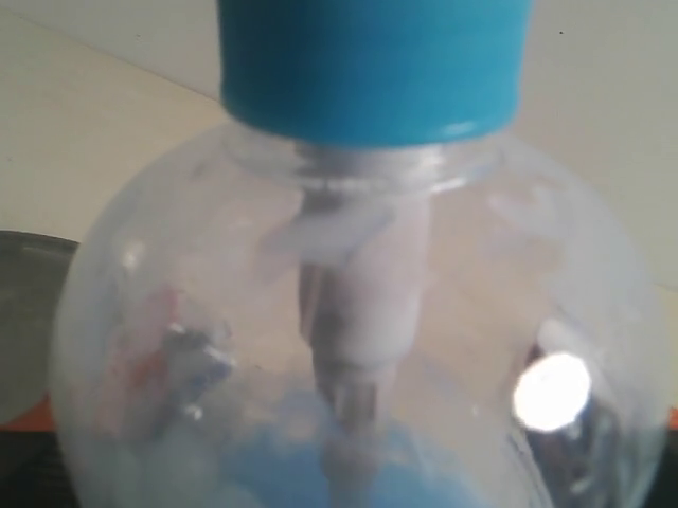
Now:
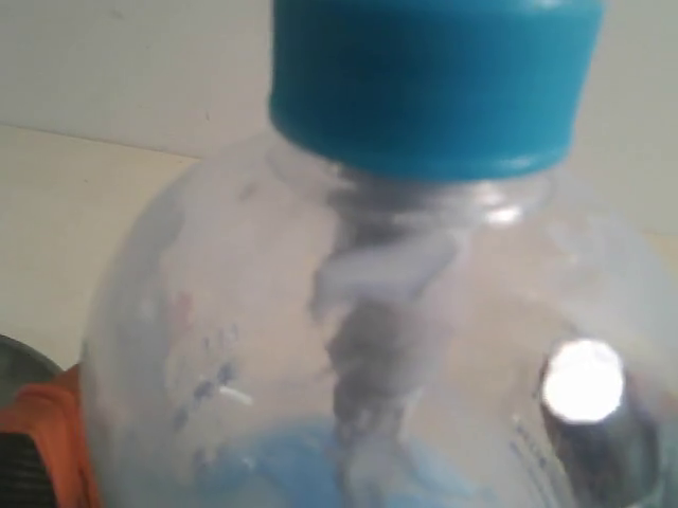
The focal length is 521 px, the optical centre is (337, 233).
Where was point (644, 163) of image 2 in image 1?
out of view
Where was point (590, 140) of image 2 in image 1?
out of view
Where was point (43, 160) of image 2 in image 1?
[192, 116]
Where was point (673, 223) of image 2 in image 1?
out of view
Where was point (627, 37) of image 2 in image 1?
out of view
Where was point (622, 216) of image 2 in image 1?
out of view
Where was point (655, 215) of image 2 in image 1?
out of view
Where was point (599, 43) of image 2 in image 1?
out of view
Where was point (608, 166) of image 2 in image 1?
out of view
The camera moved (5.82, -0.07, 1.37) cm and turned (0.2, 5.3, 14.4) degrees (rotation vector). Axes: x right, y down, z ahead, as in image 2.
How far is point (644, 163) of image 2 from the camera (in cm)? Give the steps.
Same point in image 1: out of view, so can't triangulate
Depth by eye ≈ 42.1 cm
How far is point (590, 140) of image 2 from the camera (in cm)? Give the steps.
Same point in image 1: out of view, so can't triangulate
Depth by eye ≈ 42.1 cm
